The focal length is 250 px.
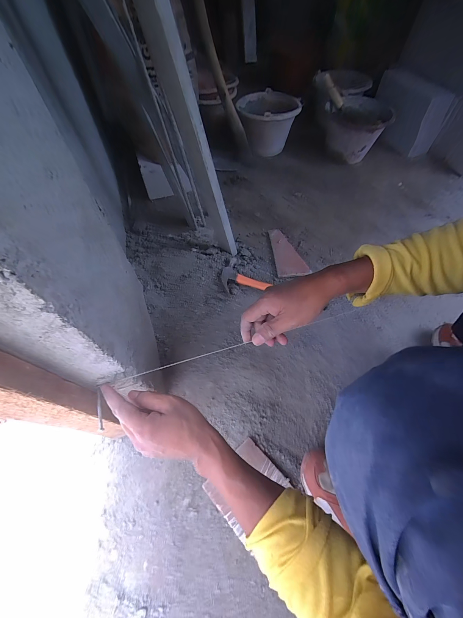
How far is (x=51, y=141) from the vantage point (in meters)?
0.30

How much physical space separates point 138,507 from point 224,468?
0.886 feet

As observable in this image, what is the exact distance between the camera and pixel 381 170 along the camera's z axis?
98.6cm

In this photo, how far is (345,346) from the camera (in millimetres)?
601

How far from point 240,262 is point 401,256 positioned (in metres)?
0.44

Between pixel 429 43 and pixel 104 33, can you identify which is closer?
pixel 104 33

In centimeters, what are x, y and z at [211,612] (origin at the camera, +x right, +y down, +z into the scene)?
(-3.1, 47.4, 38.2)

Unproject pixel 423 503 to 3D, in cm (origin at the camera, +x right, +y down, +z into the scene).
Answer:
(8.7, 8.8, 11.1)

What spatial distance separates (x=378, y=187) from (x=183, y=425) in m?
1.06

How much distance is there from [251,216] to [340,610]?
881 millimetres

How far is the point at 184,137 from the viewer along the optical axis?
46.5 cm

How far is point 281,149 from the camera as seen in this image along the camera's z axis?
3.360ft

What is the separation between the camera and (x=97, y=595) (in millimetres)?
393

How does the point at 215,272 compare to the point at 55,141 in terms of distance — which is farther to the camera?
the point at 215,272

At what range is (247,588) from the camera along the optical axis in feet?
1.29

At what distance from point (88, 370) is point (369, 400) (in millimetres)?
305

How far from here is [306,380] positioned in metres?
0.56

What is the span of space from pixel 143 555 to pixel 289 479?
28.0 cm

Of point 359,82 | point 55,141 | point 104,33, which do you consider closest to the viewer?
point 55,141

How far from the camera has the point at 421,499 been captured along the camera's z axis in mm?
112

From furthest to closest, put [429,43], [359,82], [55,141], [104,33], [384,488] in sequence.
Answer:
[359,82] → [429,43] → [104,33] → [55,141] → [384,488]

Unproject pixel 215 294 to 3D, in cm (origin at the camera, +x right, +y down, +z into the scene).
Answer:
(-4.3, -4.0, 65.7)

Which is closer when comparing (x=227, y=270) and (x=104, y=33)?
(x=104, y=33)
